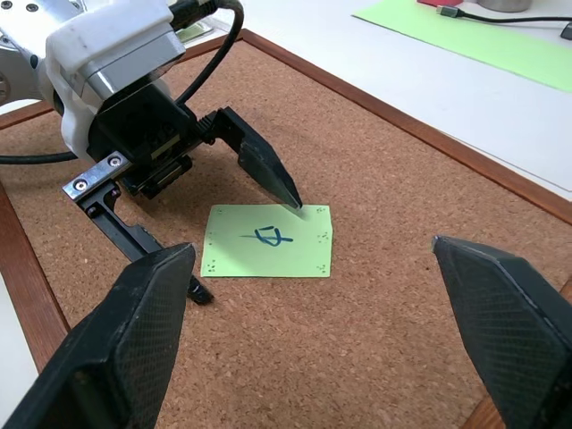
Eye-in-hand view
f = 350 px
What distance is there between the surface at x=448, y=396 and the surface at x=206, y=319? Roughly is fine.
approx 118 mm
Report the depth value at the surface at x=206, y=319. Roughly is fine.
Depth: 176 mm.
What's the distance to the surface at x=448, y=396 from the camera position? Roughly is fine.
The surface at x=448, y=396 sits about 153 mm away.
